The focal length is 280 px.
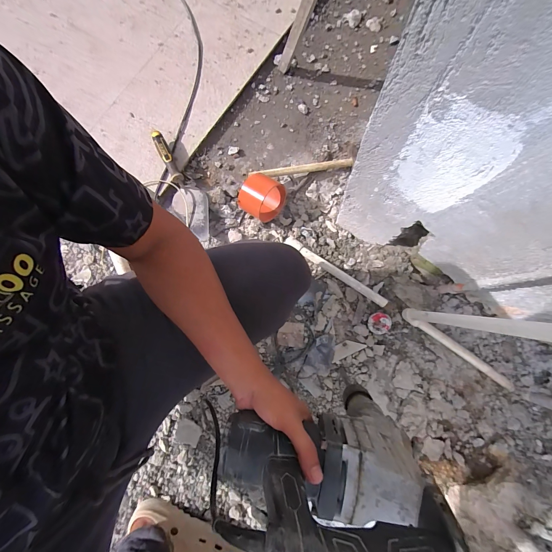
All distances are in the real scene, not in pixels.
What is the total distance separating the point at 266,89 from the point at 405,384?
2.989ft

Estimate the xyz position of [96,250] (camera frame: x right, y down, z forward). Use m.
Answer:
(-0.505, -0.073, 0.794)

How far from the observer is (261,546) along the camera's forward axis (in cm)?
23.7

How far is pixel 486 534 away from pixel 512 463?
0.14 meters

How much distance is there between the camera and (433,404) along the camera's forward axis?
0.64m

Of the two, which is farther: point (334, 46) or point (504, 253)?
point (334, 46)

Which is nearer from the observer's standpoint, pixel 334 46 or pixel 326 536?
pixel 326 536

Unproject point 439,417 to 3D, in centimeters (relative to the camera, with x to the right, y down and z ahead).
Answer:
(36.5, 31.7, 63.2)

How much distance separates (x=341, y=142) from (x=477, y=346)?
63.3 centimetres

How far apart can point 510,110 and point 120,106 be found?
37.80 inches

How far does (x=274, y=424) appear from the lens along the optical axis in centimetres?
34.4

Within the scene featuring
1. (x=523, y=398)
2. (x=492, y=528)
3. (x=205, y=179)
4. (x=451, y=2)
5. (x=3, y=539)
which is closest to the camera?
(x=451, y=2)

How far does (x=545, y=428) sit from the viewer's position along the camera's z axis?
1.820 feet

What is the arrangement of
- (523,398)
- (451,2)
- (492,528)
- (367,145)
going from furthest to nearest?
(523,398) → (492,528) → (367,145) → (451,2)

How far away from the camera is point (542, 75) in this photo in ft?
0.73

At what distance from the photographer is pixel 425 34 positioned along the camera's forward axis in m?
0.25

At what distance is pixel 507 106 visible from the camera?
10.15 inches

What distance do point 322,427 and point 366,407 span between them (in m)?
0.14

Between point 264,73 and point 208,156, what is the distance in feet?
1.02

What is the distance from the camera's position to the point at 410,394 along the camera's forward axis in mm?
671

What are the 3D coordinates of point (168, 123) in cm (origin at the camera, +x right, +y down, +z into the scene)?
(-31.6, -44.9, 83.0)

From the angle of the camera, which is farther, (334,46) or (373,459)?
(334,46)

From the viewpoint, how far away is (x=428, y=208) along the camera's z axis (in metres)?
0.46
